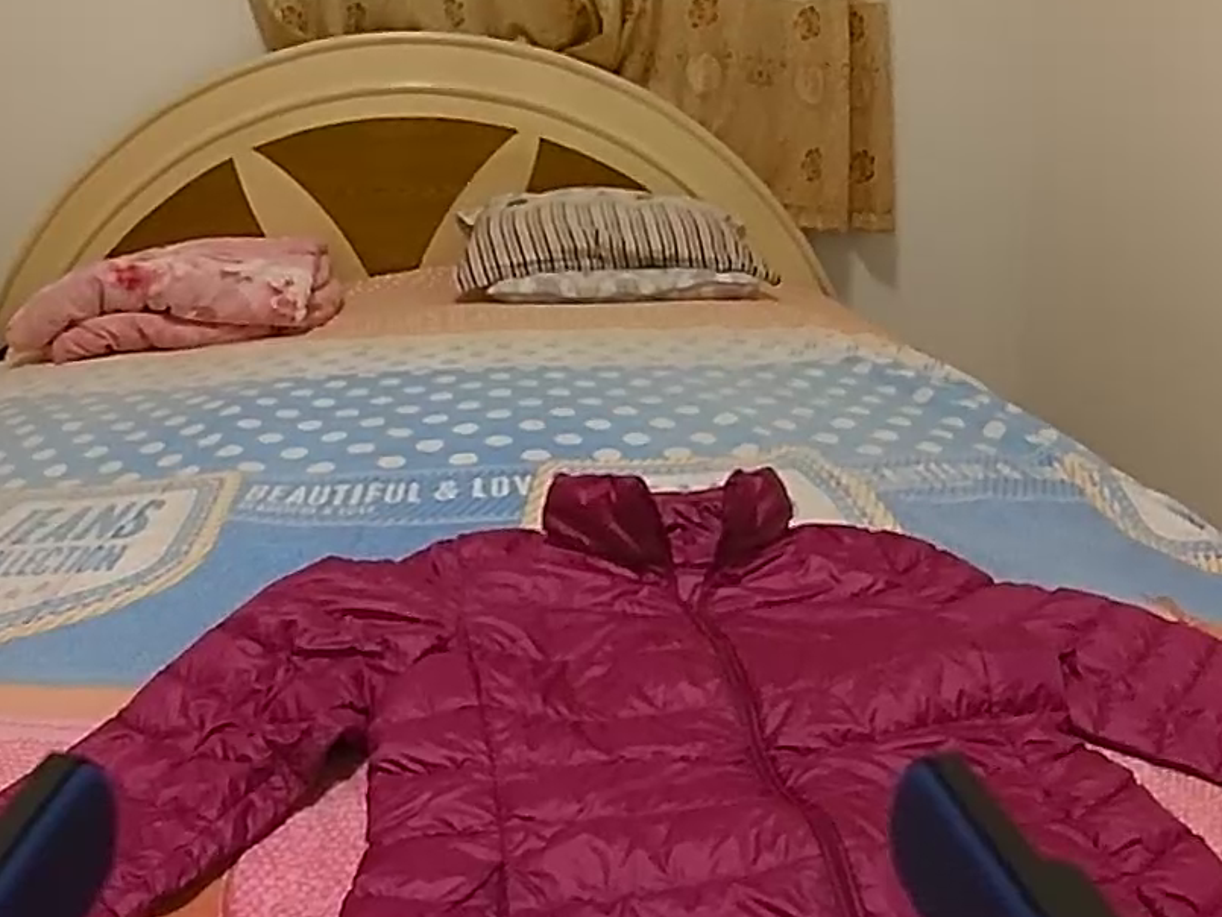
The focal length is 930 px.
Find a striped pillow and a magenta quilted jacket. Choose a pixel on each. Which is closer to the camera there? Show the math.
Striped pillow: pixel (615, 249), depth ≈ 172.3 cm
Magenta quilted jacket: pixel (676, 872), depth ≈ 38.8 cm
Compare the depths: 38.8 < 172.3
Answer: magenta quilted jacket
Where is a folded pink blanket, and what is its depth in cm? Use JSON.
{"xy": [190, 295], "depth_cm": 145.7}
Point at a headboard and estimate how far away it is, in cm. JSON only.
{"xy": [403, 128], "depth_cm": 187.3}
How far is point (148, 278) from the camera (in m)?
1.445
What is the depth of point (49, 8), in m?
1.749
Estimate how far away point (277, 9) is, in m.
1.787
